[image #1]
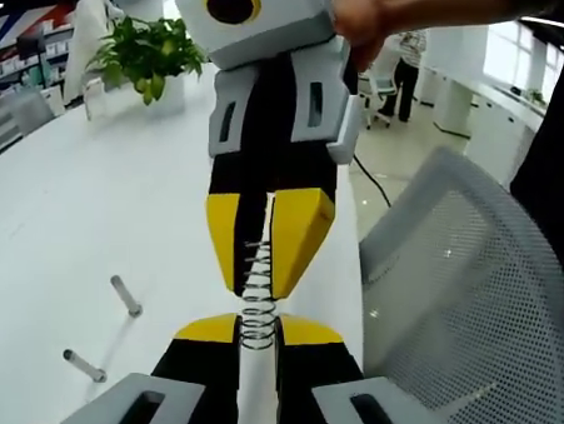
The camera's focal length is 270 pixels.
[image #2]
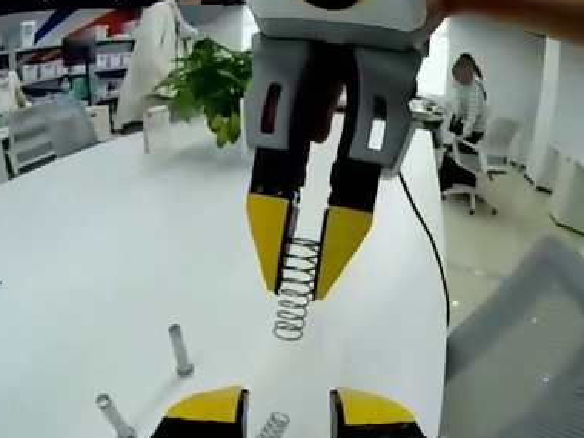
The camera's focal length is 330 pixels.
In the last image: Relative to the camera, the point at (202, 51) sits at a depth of 73 cm.
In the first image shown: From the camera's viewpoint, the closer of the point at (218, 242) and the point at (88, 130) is the point at (218, 242).
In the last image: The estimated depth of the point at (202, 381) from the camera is 26 cm.
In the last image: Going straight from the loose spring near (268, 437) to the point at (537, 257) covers 29 cm.
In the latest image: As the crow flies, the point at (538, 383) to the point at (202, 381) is 31 cm.
